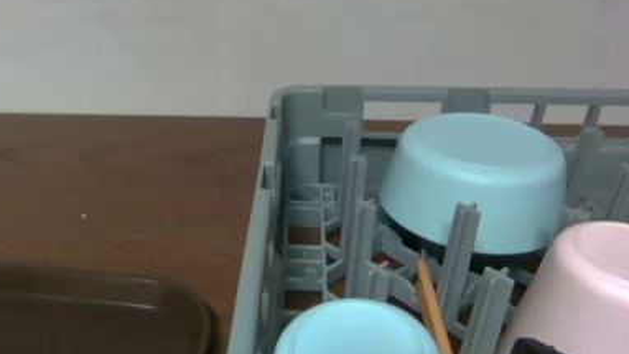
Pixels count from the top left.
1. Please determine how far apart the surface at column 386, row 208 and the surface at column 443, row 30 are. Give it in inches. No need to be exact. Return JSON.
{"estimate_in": 11}
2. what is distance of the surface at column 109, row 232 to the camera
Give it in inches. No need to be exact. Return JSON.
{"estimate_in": 16}
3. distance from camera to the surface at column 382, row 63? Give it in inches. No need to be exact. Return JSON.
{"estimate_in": 23}
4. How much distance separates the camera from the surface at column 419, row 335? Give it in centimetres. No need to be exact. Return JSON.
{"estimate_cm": 18}
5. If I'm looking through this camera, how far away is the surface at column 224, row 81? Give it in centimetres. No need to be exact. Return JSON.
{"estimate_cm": 58}
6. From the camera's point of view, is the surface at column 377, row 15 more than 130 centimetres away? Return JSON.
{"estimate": false}
